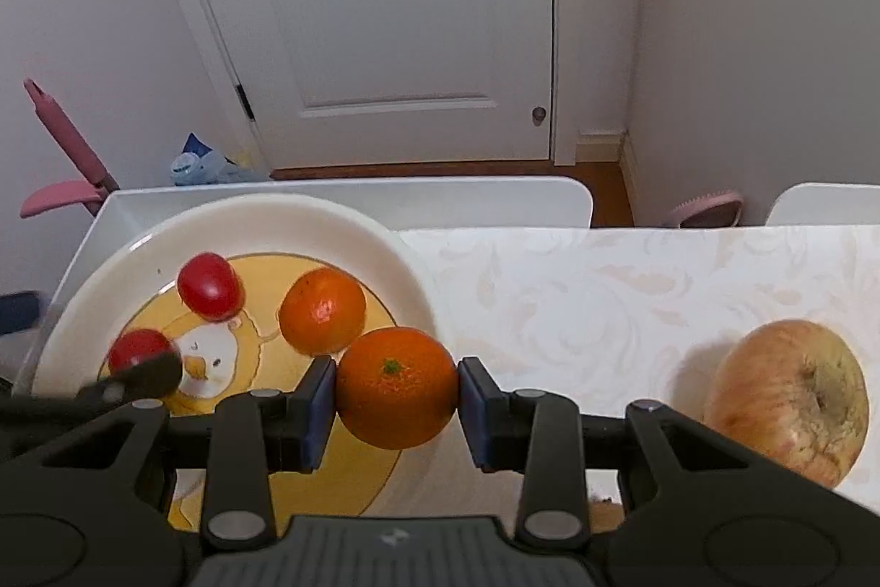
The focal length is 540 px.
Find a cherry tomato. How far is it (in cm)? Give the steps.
Pixel: (211, 288)
Opposite edges: (189, 261), (233, 316)
Size in pixels = sqrt((233 - 189)^2 + (316 - 261)^2) = 70 px
Physical size ≈ 3.4 cm
Distance = focal length * physical size / size in pixels = 540 * 3.4 / 70 = 26.2 cm
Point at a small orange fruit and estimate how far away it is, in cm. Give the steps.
Pixel: (395, 376)
Opposite edges: (397, 327), (397, 449)
Size in pixels = 449 - 327 = 122 px
Physical size ≈ 3.1 cm
Distance = focal length * physical size / size in pixels = 540 * 3.1 / 122 = 13.7 cm
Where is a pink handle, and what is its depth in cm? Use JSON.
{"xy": [50, 112], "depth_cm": 36.3}
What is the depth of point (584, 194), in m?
0.247
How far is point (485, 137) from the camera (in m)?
1.323
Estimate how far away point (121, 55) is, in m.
0.914
